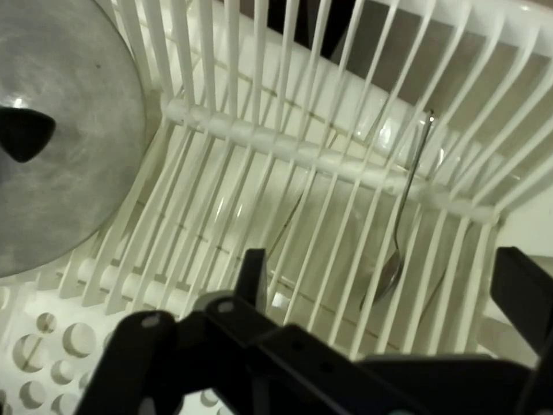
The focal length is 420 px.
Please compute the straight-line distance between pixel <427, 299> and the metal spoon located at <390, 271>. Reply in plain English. Just about 0.030 meters.
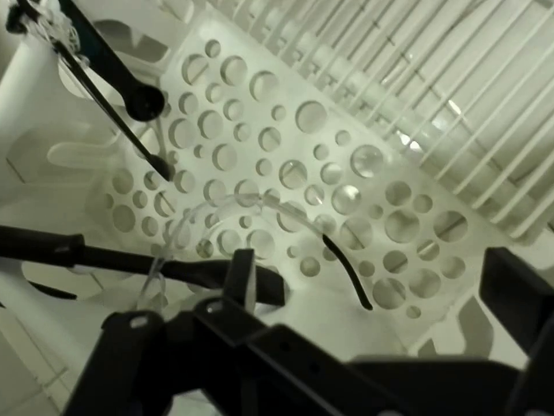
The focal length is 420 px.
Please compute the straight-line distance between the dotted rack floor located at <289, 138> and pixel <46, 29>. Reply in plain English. Just about 0.169 meters.
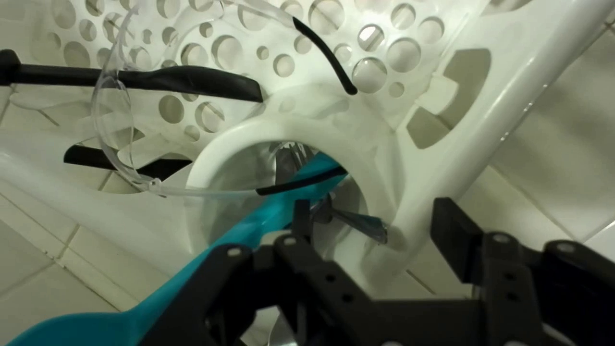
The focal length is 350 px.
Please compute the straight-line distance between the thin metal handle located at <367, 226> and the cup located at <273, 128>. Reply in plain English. Just about 0.070 meters.
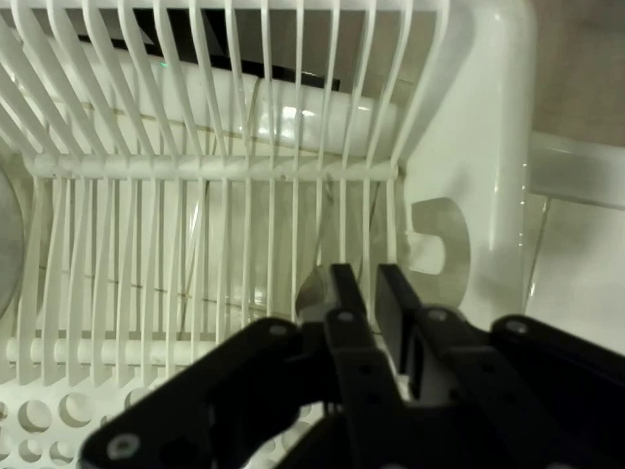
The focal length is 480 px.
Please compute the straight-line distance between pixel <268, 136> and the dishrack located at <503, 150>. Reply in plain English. Just about 0.154 meters.
